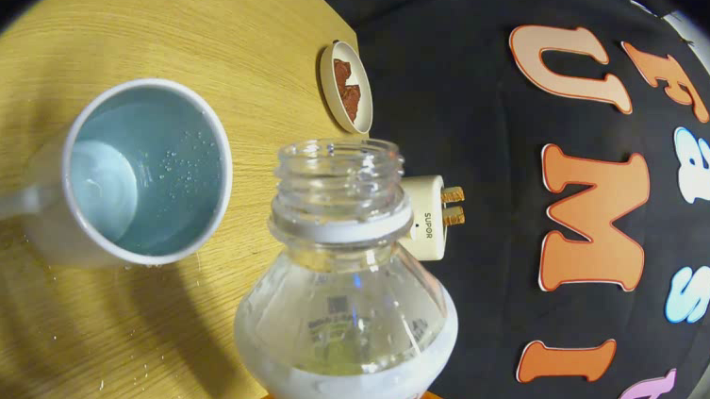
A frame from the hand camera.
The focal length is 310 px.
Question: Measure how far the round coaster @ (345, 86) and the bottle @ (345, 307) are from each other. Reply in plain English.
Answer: The distance from the round coaster @ (345, 86) to the bottle @ (345, 307) is 55.9 cm.

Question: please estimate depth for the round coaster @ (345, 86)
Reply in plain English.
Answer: The estimated depth of the round coaster @ (345, 86) from the camera is 55.4 cm.

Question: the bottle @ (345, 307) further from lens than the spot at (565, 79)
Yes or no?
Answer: no

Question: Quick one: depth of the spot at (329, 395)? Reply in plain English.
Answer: The spot at (329, 395) appears at a camera distance of 6.0 cm.

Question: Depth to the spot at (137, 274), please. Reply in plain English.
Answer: The spot at (137, 274) is at a depth of 18.2 cm.

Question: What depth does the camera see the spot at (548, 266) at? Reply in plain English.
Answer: The distance from the camera to the spot at (548, 266) is 56.2 cm.

